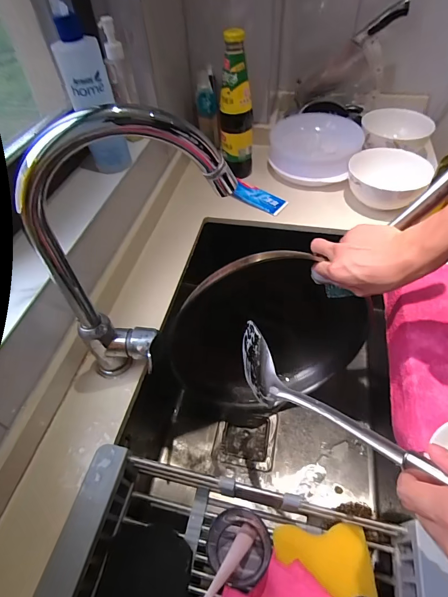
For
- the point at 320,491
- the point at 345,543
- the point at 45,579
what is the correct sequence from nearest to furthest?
the point at 45,579
the point at 345,543
the point at 320,491

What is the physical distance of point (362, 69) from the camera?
888mm

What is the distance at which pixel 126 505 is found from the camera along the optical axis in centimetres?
44.4

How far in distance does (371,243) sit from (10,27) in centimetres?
78.9

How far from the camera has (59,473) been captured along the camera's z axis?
42.2cm

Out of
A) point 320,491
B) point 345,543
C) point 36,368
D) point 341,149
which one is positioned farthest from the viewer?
point 341,149

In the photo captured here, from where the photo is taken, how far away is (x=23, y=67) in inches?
28.70

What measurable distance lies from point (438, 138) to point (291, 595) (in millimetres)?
1098

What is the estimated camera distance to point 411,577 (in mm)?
369

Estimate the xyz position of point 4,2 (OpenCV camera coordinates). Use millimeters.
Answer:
(-401, -541, 620)

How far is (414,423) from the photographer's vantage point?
0.429 m

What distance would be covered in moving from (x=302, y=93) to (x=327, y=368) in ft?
2.530

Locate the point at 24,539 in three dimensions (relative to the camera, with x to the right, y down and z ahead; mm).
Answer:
(-223, 270, 380)

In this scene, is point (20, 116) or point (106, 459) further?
point (20, 116)

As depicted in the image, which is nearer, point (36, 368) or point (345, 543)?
point (345, 543)

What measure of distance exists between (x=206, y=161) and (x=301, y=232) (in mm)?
428

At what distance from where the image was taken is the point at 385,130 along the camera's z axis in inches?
32.36

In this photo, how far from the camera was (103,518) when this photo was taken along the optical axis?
0.395m

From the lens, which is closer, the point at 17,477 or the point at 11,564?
the point at 11,564

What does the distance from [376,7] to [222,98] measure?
696 millimetres

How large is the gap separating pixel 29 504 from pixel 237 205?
60.2 centimetres

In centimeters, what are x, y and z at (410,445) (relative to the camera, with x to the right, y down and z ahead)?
(23.1, 18.3, 42.1)

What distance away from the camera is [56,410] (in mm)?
463
